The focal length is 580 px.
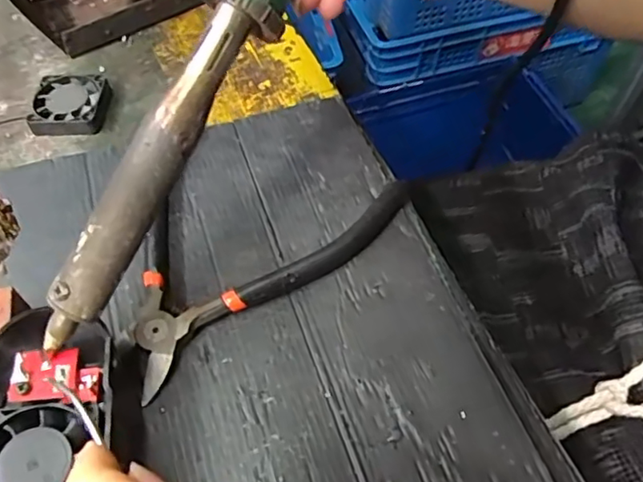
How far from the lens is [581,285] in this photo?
0.392m

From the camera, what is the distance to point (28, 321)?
0.213 meters

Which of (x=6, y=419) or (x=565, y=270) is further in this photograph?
(x=565, y=270)

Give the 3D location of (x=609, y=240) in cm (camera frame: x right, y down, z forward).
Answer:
(18.1, 0.0, 37.7)

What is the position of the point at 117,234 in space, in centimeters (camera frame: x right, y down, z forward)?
(-7.1, -0.2, 19.6)

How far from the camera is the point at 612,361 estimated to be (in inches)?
14.42

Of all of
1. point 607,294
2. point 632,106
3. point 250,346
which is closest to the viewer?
point 250,346

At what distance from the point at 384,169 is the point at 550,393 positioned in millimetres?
173

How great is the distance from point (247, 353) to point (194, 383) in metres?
0.026

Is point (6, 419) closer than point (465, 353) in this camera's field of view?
Yes

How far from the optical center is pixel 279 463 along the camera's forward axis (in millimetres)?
221

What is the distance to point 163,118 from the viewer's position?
0.195 m

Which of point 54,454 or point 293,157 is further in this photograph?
point 293,157

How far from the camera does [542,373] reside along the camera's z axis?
36.6cm

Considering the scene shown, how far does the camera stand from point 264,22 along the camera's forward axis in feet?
0.626

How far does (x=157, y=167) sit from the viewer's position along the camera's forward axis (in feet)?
0.640

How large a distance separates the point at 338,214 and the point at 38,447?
0.166 metres

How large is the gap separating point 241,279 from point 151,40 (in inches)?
7.80

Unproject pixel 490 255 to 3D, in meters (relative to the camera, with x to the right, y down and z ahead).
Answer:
(0.120, 0.011, 0.420)

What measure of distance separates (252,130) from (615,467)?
275mm

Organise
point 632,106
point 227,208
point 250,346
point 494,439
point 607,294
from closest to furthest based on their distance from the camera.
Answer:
point 494,439, point 250,346, point 227,208, point 607,294, point 632,106

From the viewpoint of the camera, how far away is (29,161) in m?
0.312

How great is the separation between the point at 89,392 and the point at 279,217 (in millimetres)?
124
